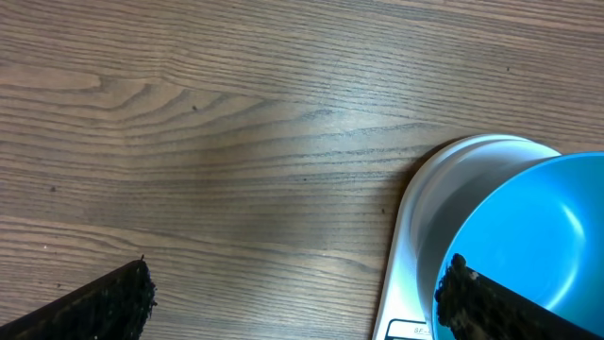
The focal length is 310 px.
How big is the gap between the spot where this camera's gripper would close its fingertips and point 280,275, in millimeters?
180

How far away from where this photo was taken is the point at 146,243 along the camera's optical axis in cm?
25.7

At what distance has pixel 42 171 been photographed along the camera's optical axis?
0.247 meters

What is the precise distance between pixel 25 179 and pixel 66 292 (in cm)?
9.9

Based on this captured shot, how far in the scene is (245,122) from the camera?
0.251 metres

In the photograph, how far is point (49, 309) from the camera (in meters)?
0.064

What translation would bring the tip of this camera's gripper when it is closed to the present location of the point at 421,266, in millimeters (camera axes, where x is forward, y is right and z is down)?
(104, 78, 29)

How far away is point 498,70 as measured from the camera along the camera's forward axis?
257mm

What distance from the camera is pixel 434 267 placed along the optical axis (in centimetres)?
17.9

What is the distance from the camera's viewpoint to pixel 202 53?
244mm

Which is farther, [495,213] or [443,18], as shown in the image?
[443,18]

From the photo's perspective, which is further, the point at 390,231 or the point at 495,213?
the point at 390,231

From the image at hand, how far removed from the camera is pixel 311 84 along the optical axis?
25.1cm

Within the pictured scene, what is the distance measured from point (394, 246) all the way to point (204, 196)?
16.2 centimetres

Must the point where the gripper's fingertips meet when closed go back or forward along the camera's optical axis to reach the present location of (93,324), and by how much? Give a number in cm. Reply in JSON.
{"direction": "back", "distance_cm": 2.4}

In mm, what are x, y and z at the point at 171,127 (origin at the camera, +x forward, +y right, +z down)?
(248, -107, -36)

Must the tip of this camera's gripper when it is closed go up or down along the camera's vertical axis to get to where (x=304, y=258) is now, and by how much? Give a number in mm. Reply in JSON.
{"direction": "down", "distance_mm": 42}

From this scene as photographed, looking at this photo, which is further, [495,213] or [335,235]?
[335,235]

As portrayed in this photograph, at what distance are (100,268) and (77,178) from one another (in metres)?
0.078

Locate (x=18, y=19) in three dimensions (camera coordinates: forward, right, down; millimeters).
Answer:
(235, -220, -117)

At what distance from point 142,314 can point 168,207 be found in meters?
0.176

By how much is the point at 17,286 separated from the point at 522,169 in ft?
1.249

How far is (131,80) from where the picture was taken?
0.244 meters

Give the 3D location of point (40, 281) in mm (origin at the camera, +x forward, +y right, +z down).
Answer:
(255, -221, 93)

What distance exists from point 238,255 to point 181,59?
0.168 metres
